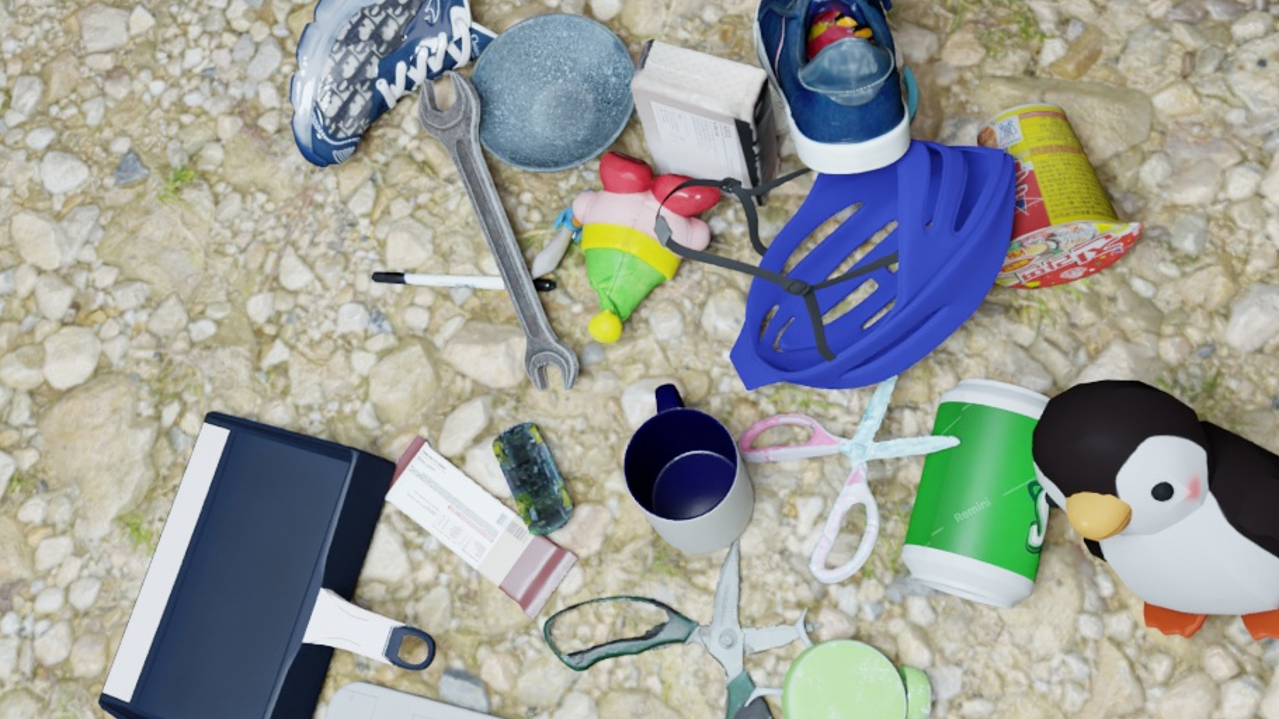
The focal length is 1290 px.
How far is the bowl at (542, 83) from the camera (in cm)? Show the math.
Opposite edges: (471, 81), (632, 81)
Real size across the view ≈ 12.9 cm
Size in pixels = 632 - 471 = 161 px
Distance = focal length * real size / size in pixels = 1290 * 12.9 / 161 = 103.4 cm
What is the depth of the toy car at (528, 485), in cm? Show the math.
Opposite edges: (512, 426), (554, 532)
Real size across the view ≈ 8.5 cm
Size in pixels = sqrt((554 - 512)^2 + (532 - 426)^2) = 114 px
Distance = focal length * real size / size in pixels = 1290 * 8.5 / 114 = 96.2 cm
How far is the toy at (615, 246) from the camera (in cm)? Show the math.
Opposite edges: (719, 192), (588, 327)
Real size across the view ≈ 14.4 cm
Size in pixels = sqrt((719 - 588)^2 + (327 - 192)^2) = 188 px
Distance = focal length * real size / size in pixels = 1290 * 14.4 / 188 = 98.8 cm
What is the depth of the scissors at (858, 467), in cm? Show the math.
Opposite edges: (750, 462), (897, 376)
Real size across the view ≈ 11.7 cm
Size in pixels = sqrt((897 - 750)^2 + (462 - 376)^2) = 170 px
Distance = focal length * real size / size in pixels = 1290 * 11.7 / 170 = 88.8 cm
